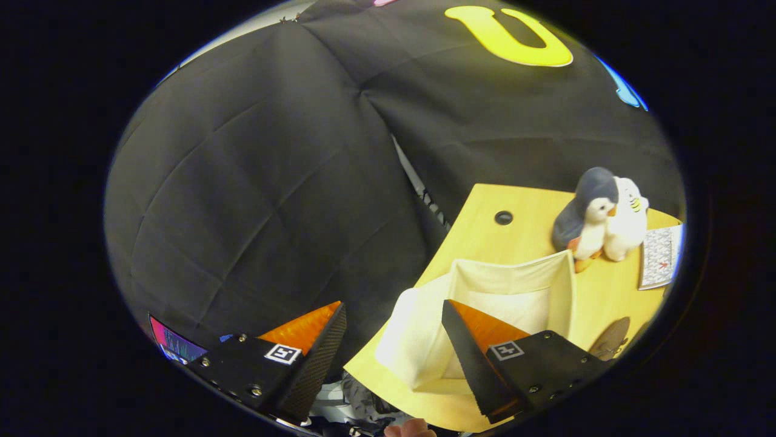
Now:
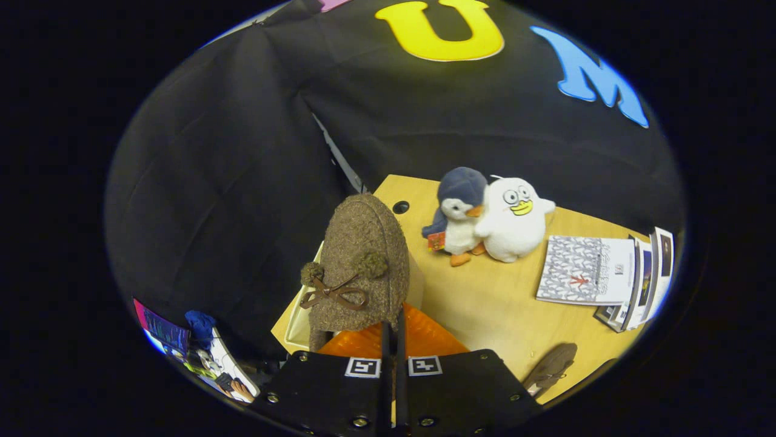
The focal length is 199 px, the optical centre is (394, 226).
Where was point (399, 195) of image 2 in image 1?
[496, 205]
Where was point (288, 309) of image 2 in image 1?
[374, 346]
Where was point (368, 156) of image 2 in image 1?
[450, 163]
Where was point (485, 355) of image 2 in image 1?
on the gripper
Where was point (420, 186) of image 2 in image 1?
[516, 194]
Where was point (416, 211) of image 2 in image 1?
[522, 221]
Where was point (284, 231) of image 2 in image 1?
[354, 250]
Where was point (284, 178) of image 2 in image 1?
[355, 187]
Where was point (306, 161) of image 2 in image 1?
[378, 169]
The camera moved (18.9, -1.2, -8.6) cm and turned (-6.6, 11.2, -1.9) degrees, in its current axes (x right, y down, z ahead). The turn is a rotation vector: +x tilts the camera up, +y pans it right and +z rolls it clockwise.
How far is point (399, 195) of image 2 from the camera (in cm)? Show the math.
Match in image 1: (496, 205)
Lens distortion: too large to triangulate
Estimated depth ≈ 67.7 cm
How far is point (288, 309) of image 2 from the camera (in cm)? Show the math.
Match in image 1: (374, 346)
Lens distortion: too large to triangulate
Estimated depth ≈ 50.1 cm
